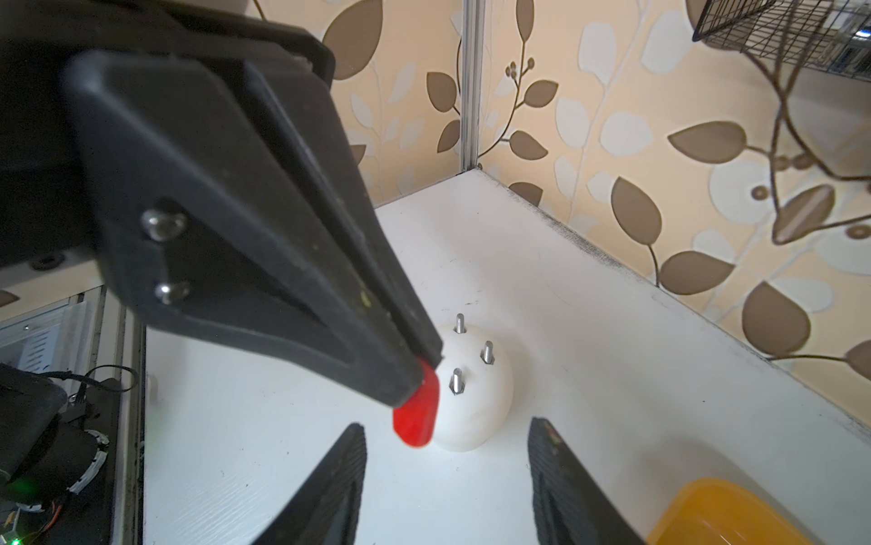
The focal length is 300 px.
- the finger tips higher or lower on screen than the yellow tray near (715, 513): higher
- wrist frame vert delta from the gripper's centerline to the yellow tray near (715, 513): down 239 mm
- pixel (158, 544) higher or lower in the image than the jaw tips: lower
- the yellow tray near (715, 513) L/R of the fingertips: right
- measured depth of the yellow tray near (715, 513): 290 mm
